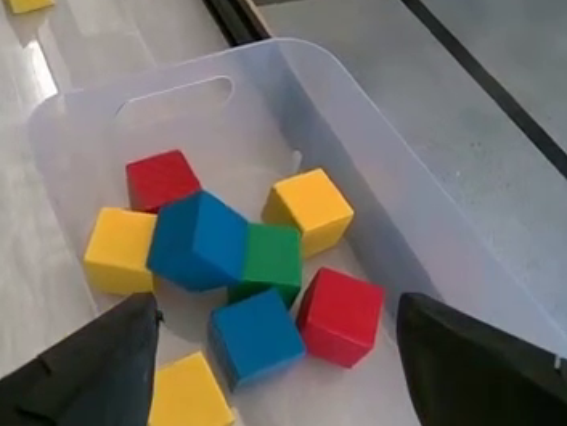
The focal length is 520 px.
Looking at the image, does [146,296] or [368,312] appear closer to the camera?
[146,296]

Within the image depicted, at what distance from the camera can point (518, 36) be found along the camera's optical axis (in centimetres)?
183.5

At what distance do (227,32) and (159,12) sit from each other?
53 millimetres

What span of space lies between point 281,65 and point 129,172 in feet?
0.296

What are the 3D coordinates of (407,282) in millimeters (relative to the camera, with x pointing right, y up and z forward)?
(60, -34, 266)

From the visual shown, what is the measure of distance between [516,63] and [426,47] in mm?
295

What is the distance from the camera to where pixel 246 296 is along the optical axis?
0.762ft

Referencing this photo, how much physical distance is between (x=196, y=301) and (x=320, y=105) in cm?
11.3

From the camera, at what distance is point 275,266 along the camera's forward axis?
231 mm

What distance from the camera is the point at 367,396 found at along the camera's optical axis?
9.57 inches

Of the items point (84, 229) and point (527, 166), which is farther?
point (527, 166)

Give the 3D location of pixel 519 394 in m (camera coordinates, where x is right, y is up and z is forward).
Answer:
(0.031, -0.024, 0.072)

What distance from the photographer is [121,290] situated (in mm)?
236

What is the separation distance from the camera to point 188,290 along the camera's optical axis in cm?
23.2

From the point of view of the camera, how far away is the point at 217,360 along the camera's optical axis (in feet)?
0.755

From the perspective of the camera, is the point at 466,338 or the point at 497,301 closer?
the point at 466,338

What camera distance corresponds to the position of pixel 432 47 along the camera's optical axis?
1702 millimetres

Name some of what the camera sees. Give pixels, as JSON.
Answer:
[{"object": "clear tray", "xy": [241, 71]}]
